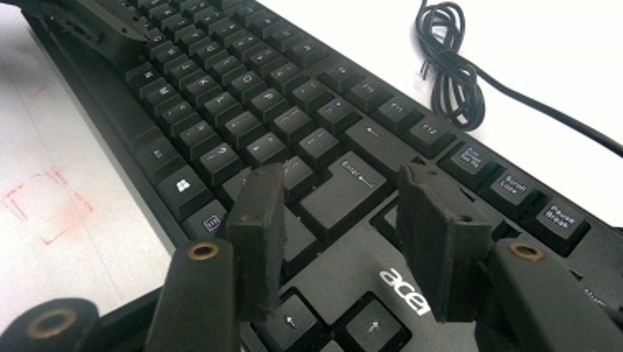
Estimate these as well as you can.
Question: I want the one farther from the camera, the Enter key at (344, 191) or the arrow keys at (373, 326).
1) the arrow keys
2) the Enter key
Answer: 2

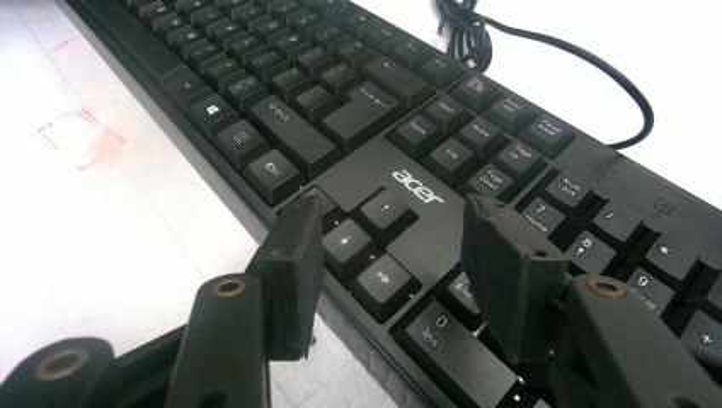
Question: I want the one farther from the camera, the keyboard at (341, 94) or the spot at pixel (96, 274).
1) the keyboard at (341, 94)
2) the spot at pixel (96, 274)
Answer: 1

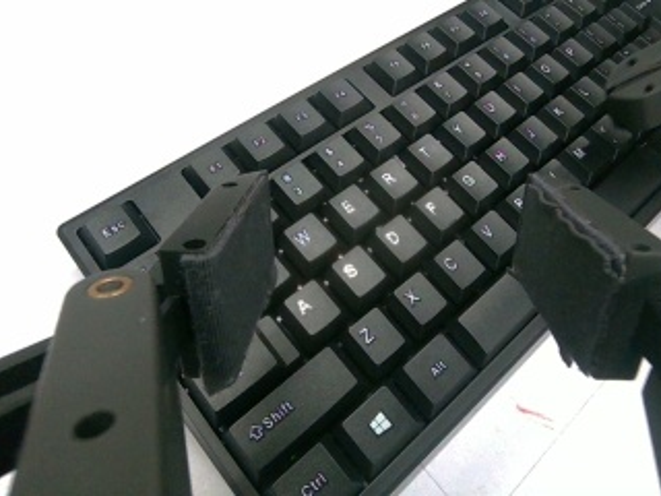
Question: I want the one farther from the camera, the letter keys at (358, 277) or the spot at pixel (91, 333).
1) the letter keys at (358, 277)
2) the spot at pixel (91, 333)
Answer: 1

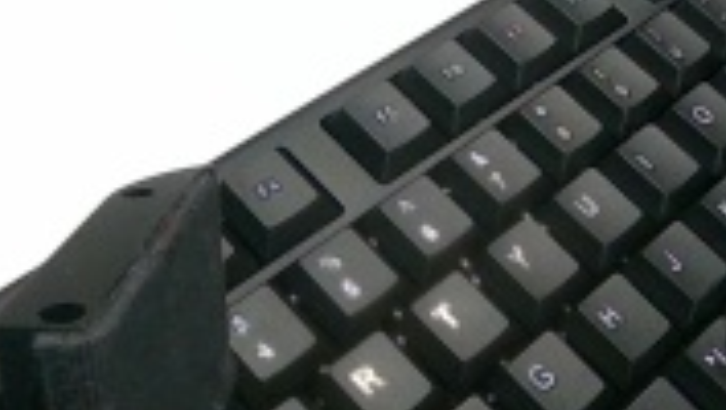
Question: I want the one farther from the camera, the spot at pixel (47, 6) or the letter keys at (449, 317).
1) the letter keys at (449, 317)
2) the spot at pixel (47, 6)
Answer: 2

